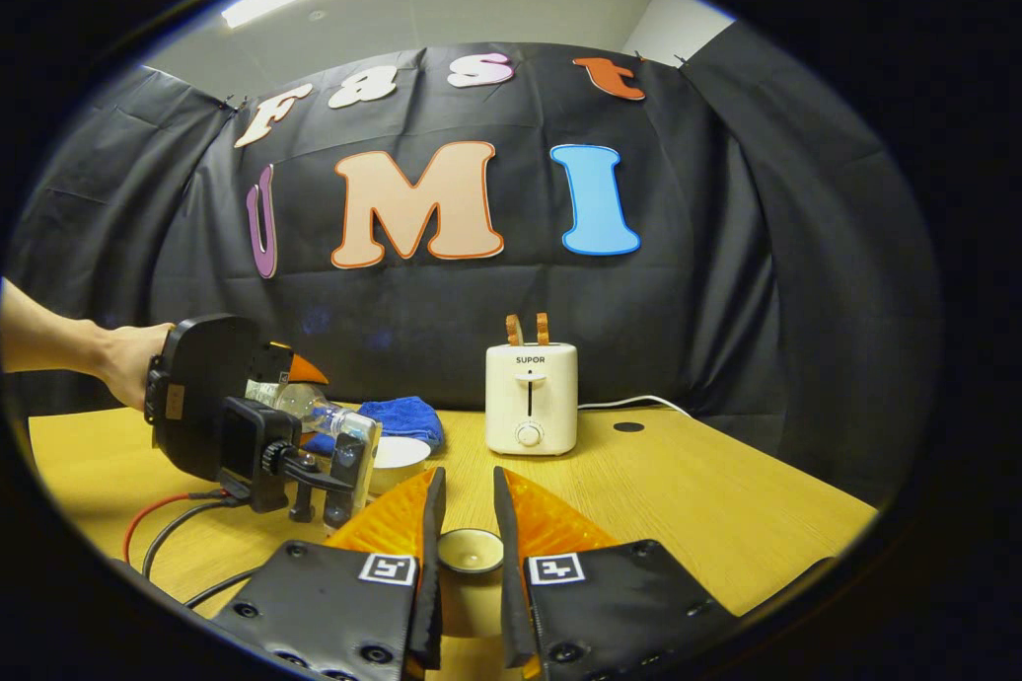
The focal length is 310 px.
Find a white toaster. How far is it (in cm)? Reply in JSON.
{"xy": [532, 371], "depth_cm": 40.1}
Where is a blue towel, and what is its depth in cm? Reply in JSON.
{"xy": [404, 416], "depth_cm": 50.3}
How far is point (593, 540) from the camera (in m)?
0.074
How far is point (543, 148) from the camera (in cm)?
60.2
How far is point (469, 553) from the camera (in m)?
0.092
